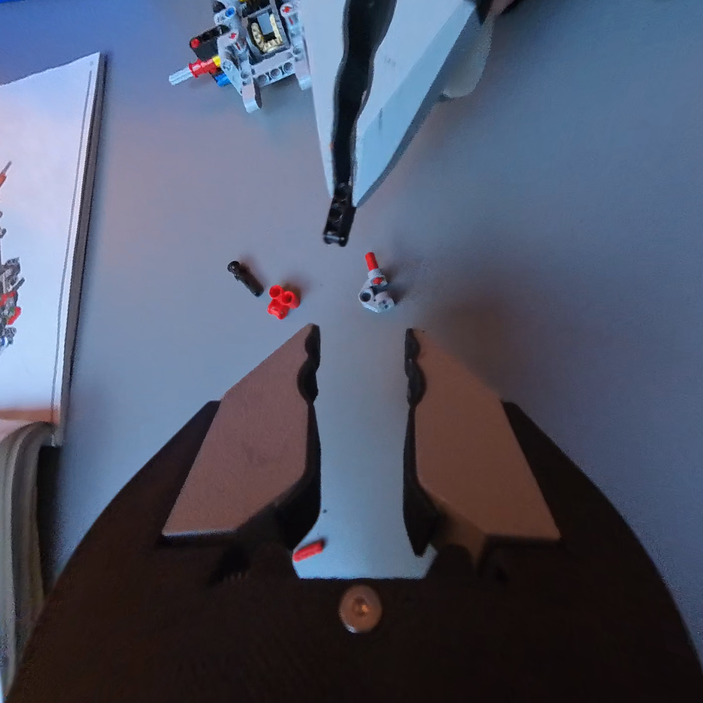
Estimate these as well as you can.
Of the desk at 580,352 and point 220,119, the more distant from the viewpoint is point 220,119.
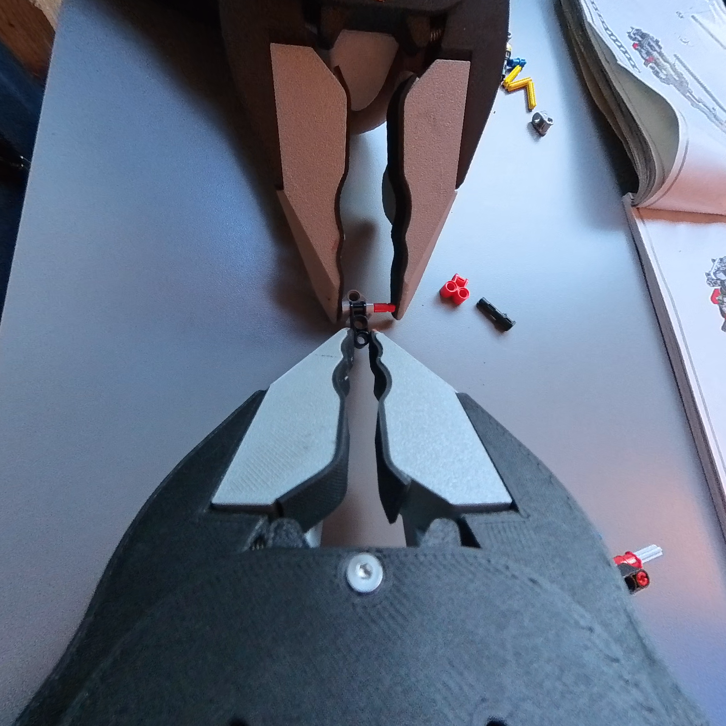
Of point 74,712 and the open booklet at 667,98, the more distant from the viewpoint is the open booklet at 667,98.
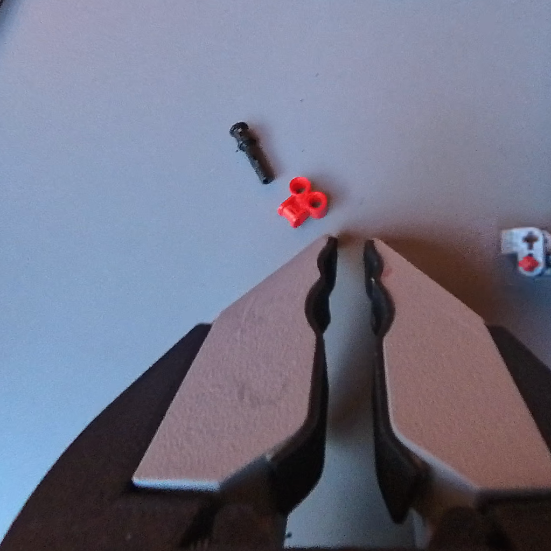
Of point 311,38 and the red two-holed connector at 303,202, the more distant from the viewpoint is point 311,38.
